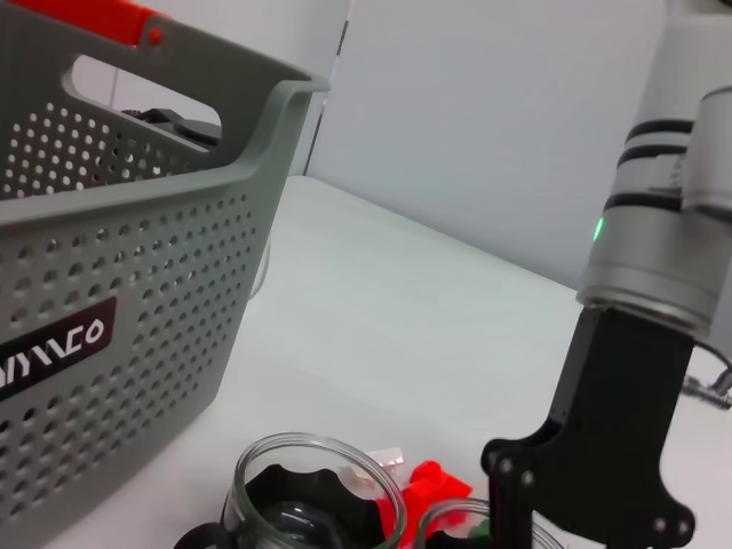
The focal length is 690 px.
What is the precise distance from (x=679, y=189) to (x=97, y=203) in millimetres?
208

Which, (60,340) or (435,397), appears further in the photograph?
(435,397)

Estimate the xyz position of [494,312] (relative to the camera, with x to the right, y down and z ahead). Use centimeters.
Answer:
(13.6, 3.4, 69.8)

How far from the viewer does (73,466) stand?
0.27 meters

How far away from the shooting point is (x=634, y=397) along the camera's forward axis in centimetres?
26.2

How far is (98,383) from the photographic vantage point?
26.4cm

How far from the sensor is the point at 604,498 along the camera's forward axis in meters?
0.26

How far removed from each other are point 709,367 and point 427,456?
44.7 centimetres

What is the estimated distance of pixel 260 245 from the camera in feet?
1.18

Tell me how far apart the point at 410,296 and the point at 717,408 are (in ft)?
0.98

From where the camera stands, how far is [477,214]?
906 mm

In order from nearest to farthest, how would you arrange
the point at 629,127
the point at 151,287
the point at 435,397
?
1. the point at 151,287
2. the point at 435,397
3. the point at 629,127

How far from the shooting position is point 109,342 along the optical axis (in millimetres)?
258

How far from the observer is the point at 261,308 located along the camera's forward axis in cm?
54.8

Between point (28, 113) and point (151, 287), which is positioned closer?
point (151, 287)

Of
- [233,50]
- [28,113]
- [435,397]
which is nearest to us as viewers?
[233,50]

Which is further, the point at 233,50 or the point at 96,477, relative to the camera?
the point at 233,50

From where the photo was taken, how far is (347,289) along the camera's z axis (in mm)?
635

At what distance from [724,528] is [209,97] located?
423 mm

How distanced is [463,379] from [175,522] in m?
0.28

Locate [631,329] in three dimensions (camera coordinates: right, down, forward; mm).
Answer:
(103, 19, 266)

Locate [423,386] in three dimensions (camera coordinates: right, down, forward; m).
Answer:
(0.048, 0.079, 0.513)

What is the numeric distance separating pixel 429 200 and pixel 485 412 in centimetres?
46.3
